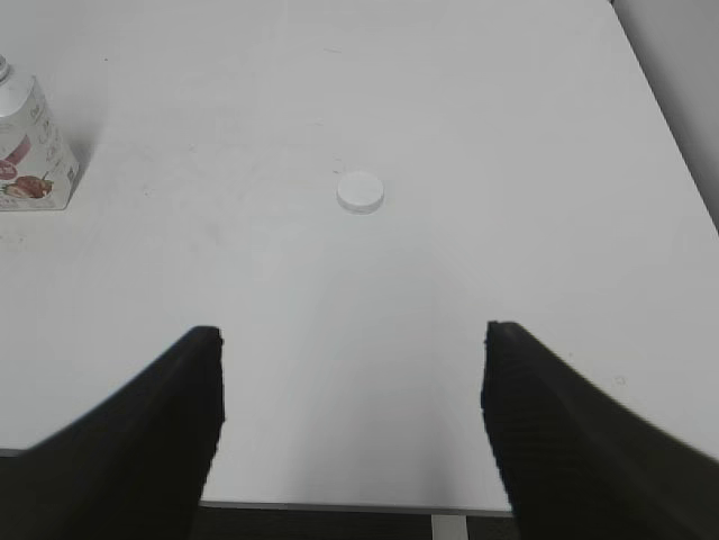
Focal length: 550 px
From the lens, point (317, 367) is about 0.379 metres away.
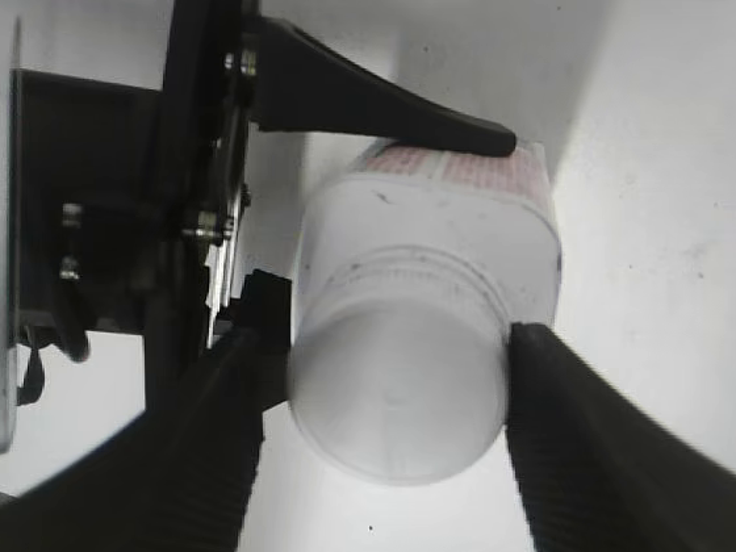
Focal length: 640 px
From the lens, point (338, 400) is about 0.113 metres away.
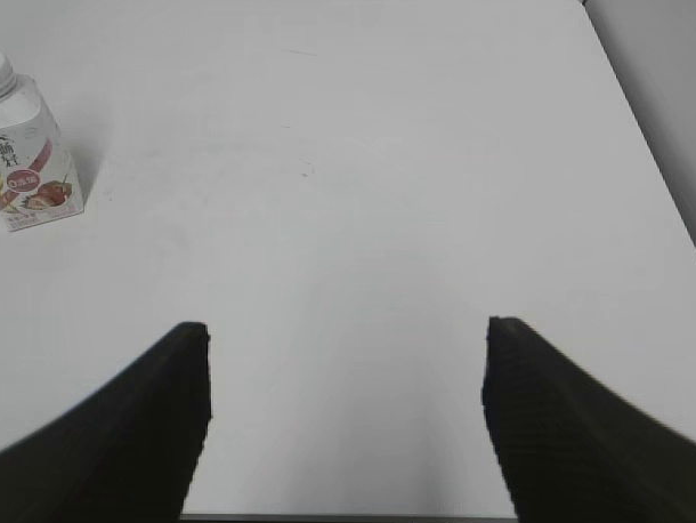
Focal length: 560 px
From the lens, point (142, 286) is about 0.421 metres away.
